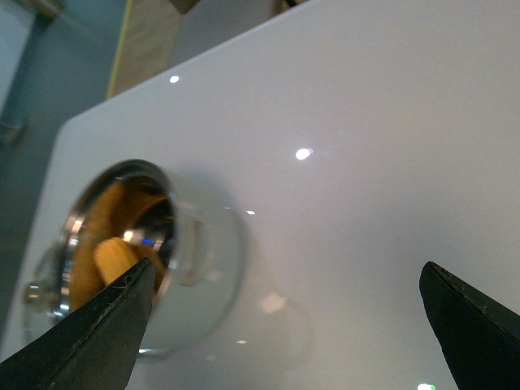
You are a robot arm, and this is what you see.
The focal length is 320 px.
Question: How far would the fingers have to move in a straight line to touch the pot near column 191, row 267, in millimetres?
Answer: 260

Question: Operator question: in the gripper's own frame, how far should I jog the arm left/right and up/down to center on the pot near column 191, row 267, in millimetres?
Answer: left 82, then down 165

